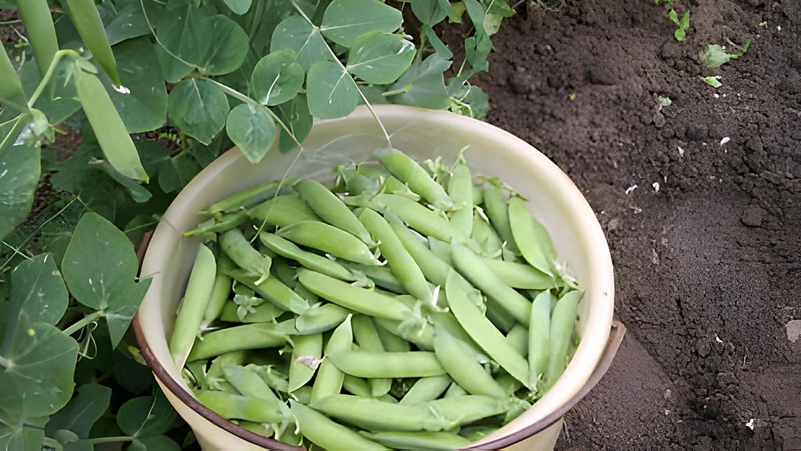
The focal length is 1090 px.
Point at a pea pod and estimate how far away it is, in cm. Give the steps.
Position in the image: (378, 413)
Endpoints: (311, 404), (444, 424)
Apparent span = √((444 - 311)² + (424 - 404)²) = 134 px
Real span ≈ 7.8 cm
Depth = focal length × real span / apparent span = 1090 × 7.8 / 134 = 63.4 cm
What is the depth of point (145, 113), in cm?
60.1
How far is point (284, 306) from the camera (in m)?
0.678
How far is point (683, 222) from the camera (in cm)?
88.5
